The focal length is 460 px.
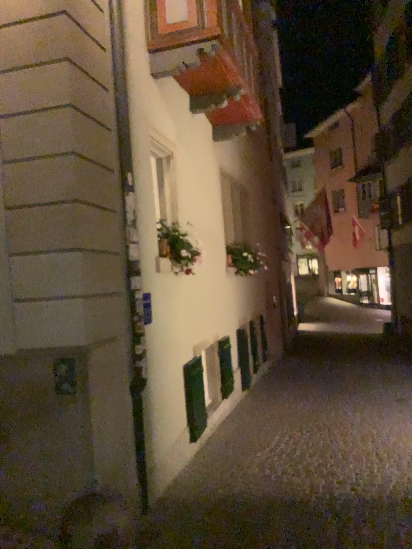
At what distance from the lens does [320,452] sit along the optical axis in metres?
4.75

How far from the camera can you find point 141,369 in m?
3.77

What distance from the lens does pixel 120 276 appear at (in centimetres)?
354

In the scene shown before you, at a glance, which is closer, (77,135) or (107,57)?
(77,135)

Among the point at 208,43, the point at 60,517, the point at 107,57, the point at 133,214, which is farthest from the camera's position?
the point at 208,43

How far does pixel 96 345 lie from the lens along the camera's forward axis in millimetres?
3275

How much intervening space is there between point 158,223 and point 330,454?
291 centimetres

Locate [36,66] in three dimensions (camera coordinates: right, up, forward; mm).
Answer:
(-1141, 1368, 3123)

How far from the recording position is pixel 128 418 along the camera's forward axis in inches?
128

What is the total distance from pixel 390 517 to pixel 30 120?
385 cm

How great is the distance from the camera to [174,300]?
4840mm

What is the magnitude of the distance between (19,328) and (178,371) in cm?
214

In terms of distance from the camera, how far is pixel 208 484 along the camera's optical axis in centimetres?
411

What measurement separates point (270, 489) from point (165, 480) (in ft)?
3.16

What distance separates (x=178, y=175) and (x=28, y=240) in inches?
85.7

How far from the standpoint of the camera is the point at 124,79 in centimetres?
399

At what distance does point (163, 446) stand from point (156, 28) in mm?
4094

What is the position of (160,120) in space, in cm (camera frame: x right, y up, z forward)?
(-45, 151, 470)

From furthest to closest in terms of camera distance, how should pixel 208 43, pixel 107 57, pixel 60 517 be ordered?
pixel 208 43, pixel 107 57, pixel 60 517

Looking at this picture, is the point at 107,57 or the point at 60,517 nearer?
the point at 60,517

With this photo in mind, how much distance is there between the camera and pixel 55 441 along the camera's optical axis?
9.96 feet

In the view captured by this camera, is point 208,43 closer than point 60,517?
No

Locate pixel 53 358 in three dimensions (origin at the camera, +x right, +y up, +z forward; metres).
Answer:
(-1.00, -0.59, 3.06)
